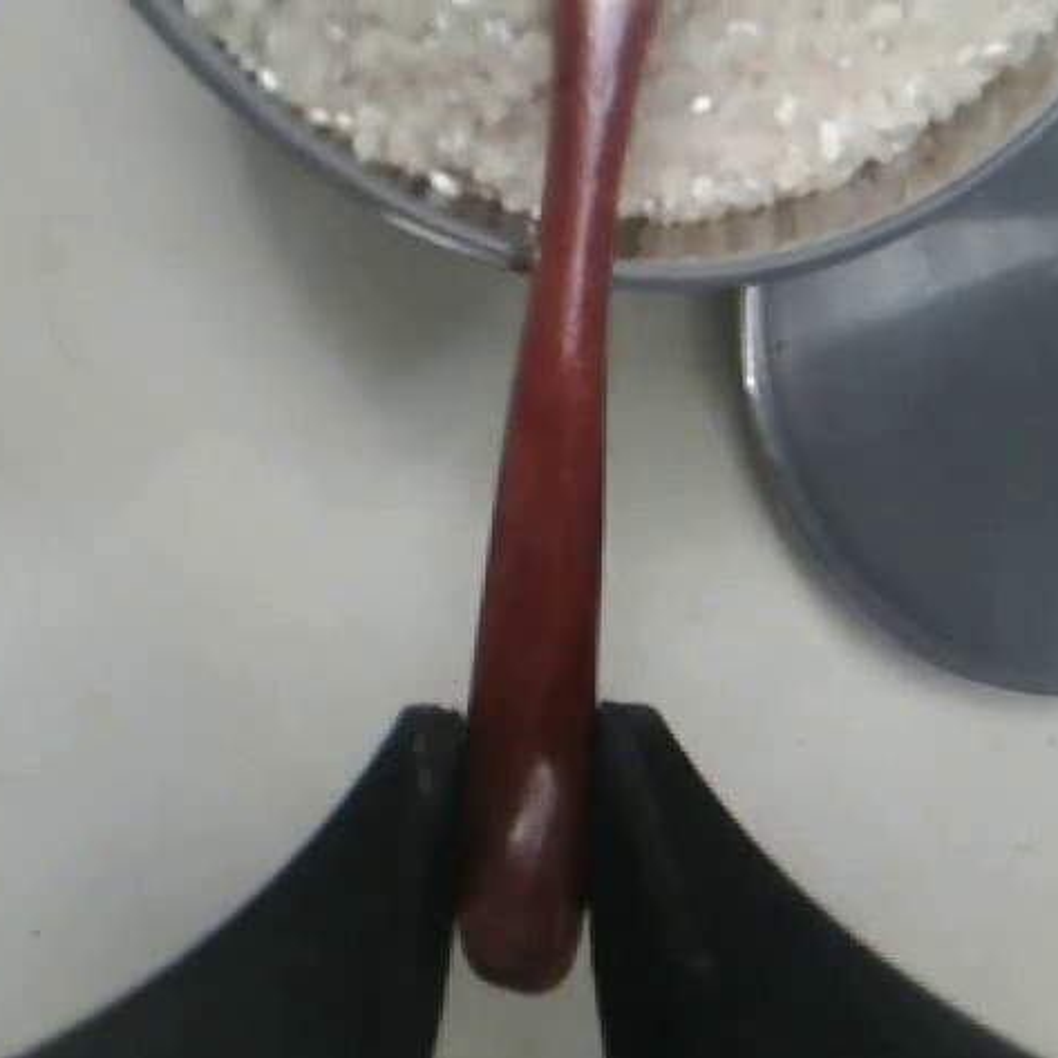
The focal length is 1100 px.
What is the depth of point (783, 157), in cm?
12.9
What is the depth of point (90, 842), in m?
0.192
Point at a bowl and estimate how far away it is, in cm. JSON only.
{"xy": [806, 233], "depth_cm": 12.7}
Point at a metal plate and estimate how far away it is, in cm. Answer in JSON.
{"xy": [1005, 403], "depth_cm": 21.9}
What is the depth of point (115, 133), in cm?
15.5
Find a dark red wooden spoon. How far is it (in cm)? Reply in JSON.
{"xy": [533, 676], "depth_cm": 10.7}
